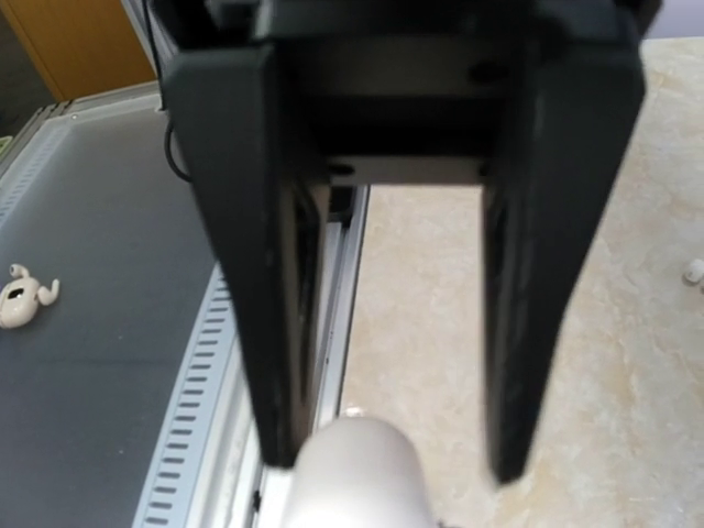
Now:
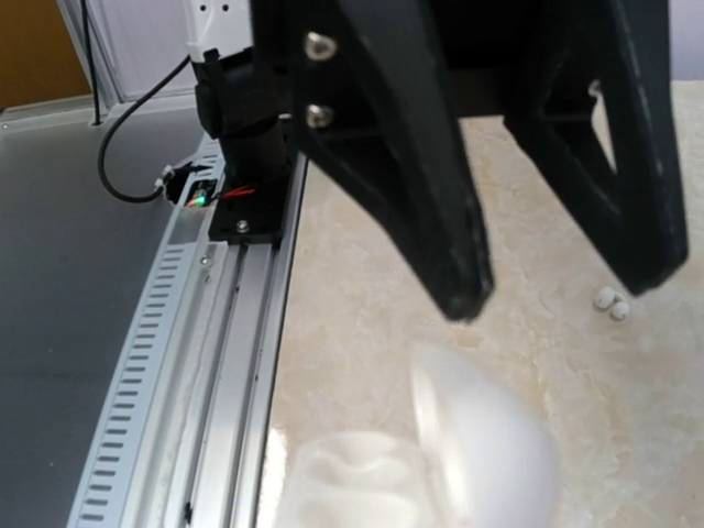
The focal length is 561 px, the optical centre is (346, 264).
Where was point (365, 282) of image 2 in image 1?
[439, 259]
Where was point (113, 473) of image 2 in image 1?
[182, 460]
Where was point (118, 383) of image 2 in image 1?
[187, 369]
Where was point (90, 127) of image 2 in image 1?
[157, 112]
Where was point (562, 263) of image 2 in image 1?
[648, 234]
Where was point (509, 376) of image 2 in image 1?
[593, 357]
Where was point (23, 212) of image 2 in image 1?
[93, 201]
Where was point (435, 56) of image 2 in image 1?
moved
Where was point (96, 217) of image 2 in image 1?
[164, 202]
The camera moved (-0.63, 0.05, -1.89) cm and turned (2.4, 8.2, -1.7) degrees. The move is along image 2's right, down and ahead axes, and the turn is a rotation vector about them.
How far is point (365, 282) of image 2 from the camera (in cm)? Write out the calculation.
Same point in image 1: (439, 259)
Lens distortion: small
With the camera's turn undone = (439, 259) rotated by (-2.4, -8.2, 1.7) degrees = (358, 284)
Parallax in x = 358 - 365 = -7 px, too small to triangulate
Estimated depth ≈ 45.9 cm
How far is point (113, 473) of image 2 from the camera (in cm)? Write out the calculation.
Same point in image 1: (182, 460)
Lens distortion: too large to triangulate
Estimated depth ≈ 35.8 cm
